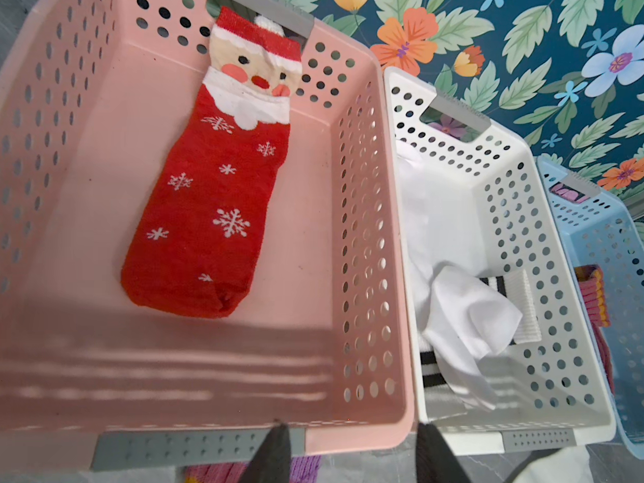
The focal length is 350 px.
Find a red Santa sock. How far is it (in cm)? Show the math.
Location: (191, 261)
Endpoints: (174, 313), (274, 23)
Apparent span = sqrt((274 - 174)**2 + (313 - 23)**2) = 307 px
Real span ~ 22.1 cm
Depth = focal length * real span / apparent span = 350 * 22.1 / 307 = 25.2 cm
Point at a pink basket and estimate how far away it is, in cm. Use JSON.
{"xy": [18, 343], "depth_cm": 17.9}
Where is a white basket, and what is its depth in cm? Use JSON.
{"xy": [492, 224], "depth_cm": 42.8}
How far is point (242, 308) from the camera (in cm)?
24.8
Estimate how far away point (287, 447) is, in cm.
8.3
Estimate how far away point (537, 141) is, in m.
0.526
